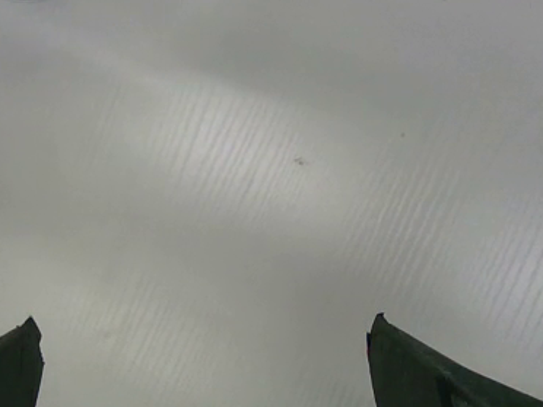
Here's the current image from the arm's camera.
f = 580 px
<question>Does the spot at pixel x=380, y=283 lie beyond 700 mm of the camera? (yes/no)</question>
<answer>No</answer>
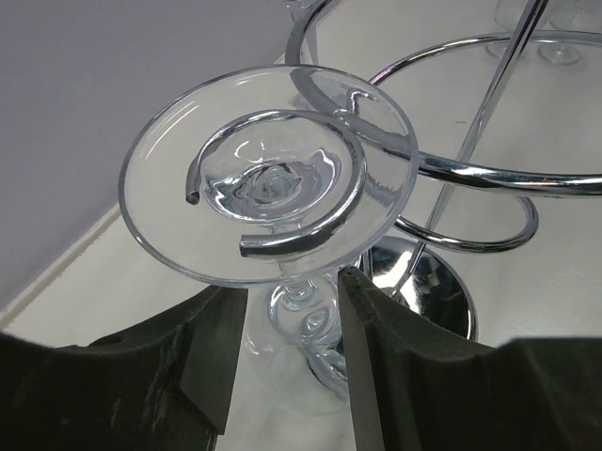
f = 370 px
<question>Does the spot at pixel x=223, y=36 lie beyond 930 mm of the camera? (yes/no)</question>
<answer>No</answer>
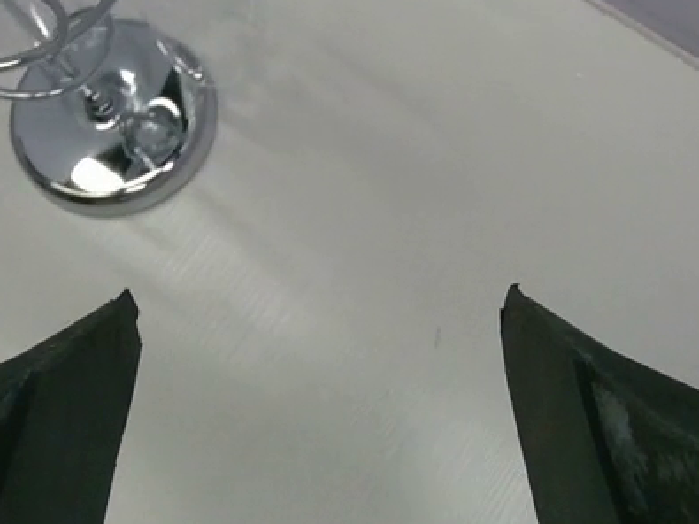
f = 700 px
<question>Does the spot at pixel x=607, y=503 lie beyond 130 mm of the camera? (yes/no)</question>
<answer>No</answer>
